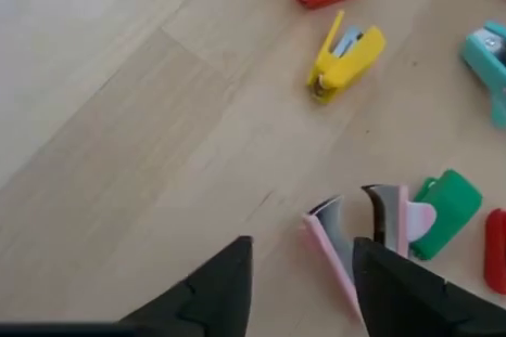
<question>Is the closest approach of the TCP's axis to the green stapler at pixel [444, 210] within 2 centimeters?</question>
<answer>no</answer>
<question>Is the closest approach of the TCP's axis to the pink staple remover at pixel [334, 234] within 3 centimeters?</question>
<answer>yes</answer>
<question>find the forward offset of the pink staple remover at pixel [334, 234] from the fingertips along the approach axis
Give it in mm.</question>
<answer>35</answer>
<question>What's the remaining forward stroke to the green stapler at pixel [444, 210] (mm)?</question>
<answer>37</answer>
